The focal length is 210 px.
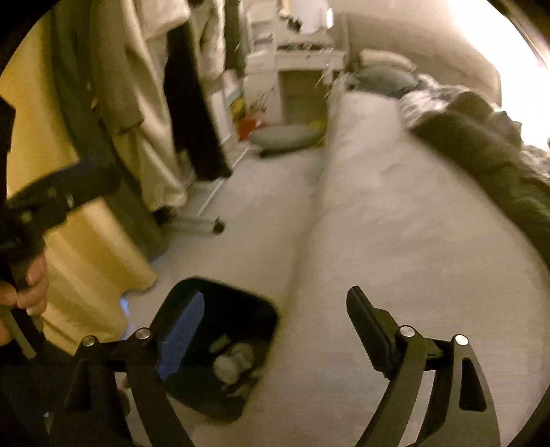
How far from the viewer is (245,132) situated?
1449 millimetres

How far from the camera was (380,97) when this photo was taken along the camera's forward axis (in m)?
0.74

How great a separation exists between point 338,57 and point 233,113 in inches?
33.82

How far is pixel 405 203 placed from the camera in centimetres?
23.2

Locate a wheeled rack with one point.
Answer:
[218,225]

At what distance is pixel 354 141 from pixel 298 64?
4.021ft

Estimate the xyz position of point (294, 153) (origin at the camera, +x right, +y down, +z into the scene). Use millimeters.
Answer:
(127, -501, 1276)

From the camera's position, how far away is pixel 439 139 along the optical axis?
0.31m

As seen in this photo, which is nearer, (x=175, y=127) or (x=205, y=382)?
(x=205, y=382)

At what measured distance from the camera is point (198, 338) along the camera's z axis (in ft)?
1.49

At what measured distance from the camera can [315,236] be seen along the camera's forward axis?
248 mm

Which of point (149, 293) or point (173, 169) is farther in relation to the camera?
point (149, 293)

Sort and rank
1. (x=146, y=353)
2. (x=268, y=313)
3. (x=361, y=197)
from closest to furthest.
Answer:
(x=146, y=353) → (x=361, y=197) → (x=268, y=313)

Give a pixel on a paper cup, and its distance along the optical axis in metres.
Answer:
(230,363), 0.441 metres

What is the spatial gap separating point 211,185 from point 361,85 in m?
0.95

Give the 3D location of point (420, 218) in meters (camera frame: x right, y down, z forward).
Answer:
(0.175, -0.016, 0.209)

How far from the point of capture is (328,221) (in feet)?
0.82

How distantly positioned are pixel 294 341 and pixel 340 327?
0.04 meters

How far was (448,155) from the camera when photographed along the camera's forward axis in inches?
12.18

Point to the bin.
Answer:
[237, 303]
